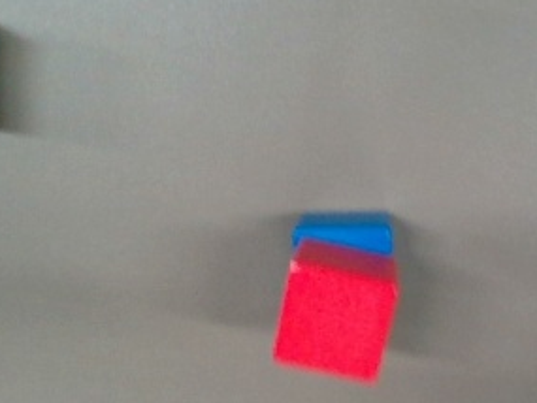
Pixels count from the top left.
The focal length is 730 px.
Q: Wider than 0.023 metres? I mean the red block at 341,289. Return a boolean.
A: True
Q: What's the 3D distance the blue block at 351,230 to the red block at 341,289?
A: 0.053 metres
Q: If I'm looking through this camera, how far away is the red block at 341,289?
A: 0.323 metres
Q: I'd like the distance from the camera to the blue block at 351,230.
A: 0.367 metres
